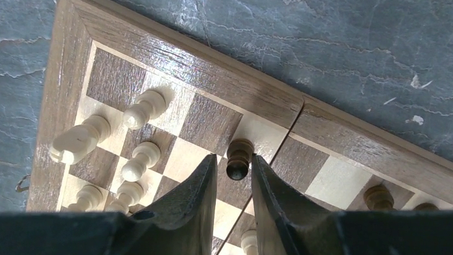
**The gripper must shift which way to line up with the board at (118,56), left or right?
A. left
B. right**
A

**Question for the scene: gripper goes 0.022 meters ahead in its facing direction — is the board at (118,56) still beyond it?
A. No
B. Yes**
B

